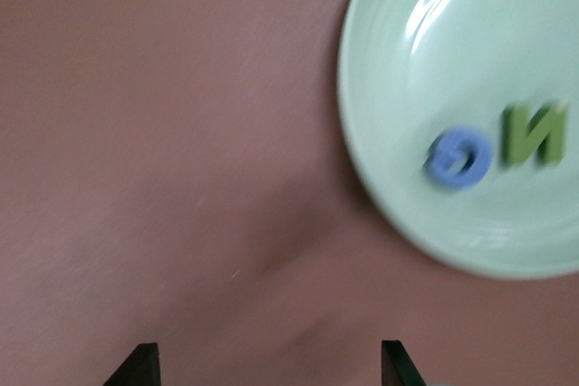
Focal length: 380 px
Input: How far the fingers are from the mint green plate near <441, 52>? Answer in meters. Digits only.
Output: 0.17
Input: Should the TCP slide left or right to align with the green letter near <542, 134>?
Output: right
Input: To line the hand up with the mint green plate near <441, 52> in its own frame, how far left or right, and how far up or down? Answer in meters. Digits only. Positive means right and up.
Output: (0.09, 0.14)
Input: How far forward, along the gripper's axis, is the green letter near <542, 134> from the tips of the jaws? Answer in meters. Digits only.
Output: 0.04
